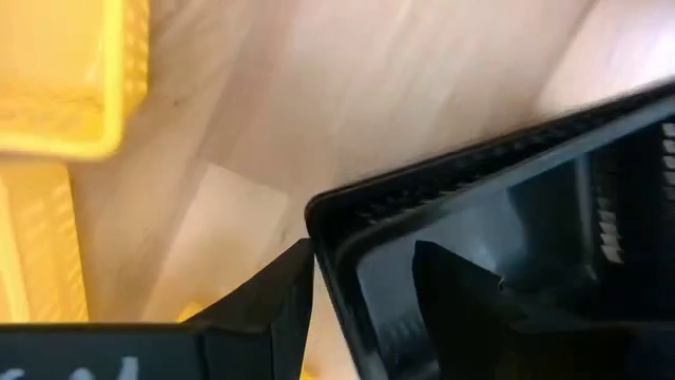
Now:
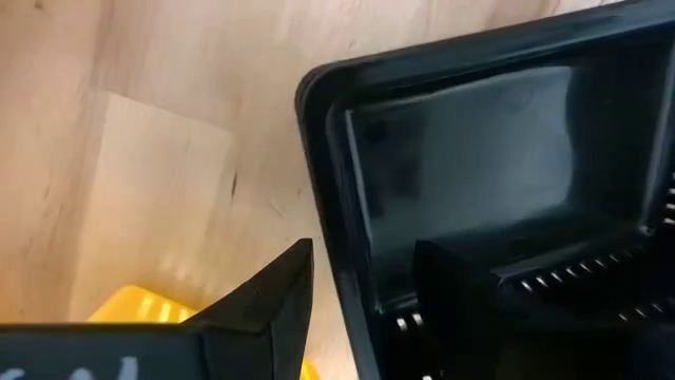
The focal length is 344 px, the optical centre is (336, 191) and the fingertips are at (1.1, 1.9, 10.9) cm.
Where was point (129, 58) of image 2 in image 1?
[227, 140]
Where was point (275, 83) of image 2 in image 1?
[324, 164]
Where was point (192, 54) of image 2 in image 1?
[270, 139]
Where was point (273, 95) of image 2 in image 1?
[321, 172]
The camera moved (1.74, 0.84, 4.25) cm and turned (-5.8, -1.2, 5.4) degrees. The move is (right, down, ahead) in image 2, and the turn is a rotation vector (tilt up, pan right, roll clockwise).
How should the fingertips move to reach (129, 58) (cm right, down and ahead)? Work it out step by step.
In image 1: (227, 140)
Lens distortion: small
Corrected for the turn = (227, 140) rotated by (5.8, 1.2, -5.4) degrees = (227, 115)
Shift in x = 227 - 129 = 98 px
Pixels from centre = 227 - 336 = -109 px
Depth = (focal length * move right - pixels from centre * move ahead) / shift = (344 * 1.74 - (-109) * 4.25) / 98 = (598.56 - (-463.25)) / 98 = 1061.81 / 98 = 10.8 cm
Right of the camera = (x - centre x) * depth / focal length = (129 - 336) * 10.8 / 344 = -6.5 cm
Down from the camera = (y - centre y) * depth / focal length = (58 - 191) * 10.8 / 344 = -4.2 cm
From the fingertips = (right, down, depth) - fingertips = (-6.5, -4.2, 10.8) - (1.1, 1.9, 10.9) = (-7.6, -6.1, -0.1) cm
Between the fingers? no
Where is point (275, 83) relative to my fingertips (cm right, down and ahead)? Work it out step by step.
In image 1: (324, 164)
Lens distortion: small
Corrected for the turn = (324, 164) rotated by (5.8, 1.2, -5.4) degrees = (327, 130)
Shift in x = 327 - 275 = 52 px
Pixels from centre = 327 - 336 = -9 px
Depth = (focal length * move right - pixels from centre * move ahead) / shift = (344 * 1.74 - (-9) * 4.25) / 52 = (598.56 - (-38.25)) / 52 = 636.81 / 52 = 12.2 cm
Right of the camera = (x - centre x) * depth / focal length = (275 - 336) * 12.2 / 344 = -2.2 cm
Down from the camera = (y - centre y) * depth / focal length = (83 - 191) * 12.2 / 344 = -3.8 cm
From the fingertips = (right, down, depth) - fingertips = (-2.2, -3.8, 12.2) - (1.1, 1.9, 10.9) = (-3.3, -5.7, 1.3) cm
Between the fingers? no
